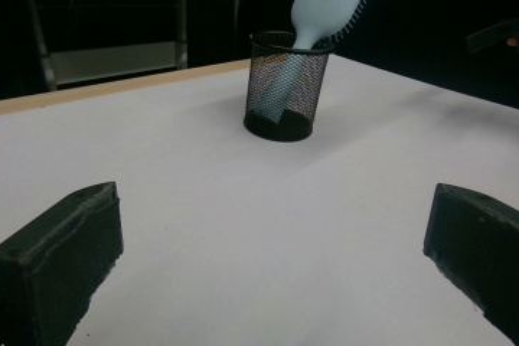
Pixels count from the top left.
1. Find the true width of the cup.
about 3.0 inches
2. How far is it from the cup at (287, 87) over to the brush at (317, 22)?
about 3.0 inches
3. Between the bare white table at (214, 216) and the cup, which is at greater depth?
the cup
